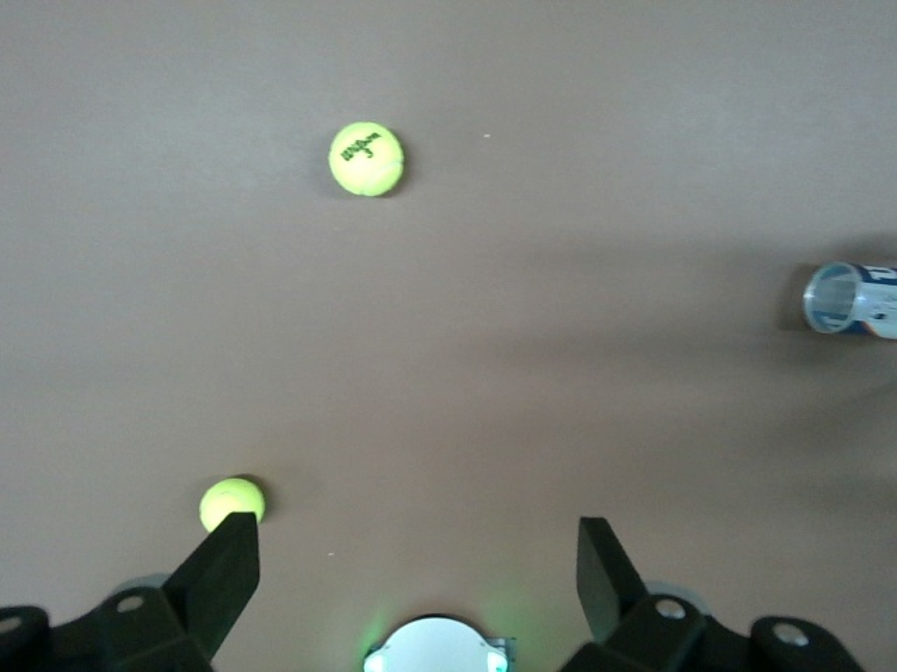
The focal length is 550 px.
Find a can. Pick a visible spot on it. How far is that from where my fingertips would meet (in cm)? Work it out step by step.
Where the fingertips would meet: at (418, 547), depth ≈ 16.4 cm
Can: at (848, 297), depth ≈ 55.3 cm
Forward = object depth − fingertip depth = 55.3 − 16.4 = 38.9 cm
Right of the fingertips ≈ 41.7 cm
Down from the fingertips ≈ -10.8 cm
Straight-line distance = √(forward² + right² + down²) = √(38.9² + 41.7² + (-10.8)²) = 58.0 cm
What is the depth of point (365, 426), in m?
0.64
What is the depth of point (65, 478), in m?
0.64
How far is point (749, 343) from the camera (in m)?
0.62
